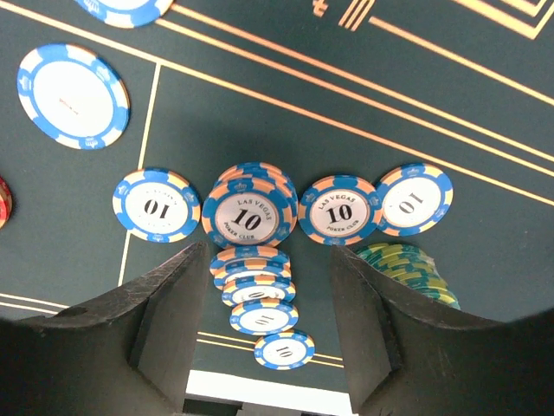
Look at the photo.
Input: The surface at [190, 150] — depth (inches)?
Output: Depth: 5.8 inches.
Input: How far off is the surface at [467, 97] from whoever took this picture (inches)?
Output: Estimated at 5.5 inches.
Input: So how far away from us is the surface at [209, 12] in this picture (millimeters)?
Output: Depth: 118 millimeters.
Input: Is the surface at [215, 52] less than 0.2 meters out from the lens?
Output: yep
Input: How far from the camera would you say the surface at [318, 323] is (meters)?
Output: Close to 0.214 meters.
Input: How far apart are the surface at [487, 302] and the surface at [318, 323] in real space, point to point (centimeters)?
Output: 10.6 centimeters or so.
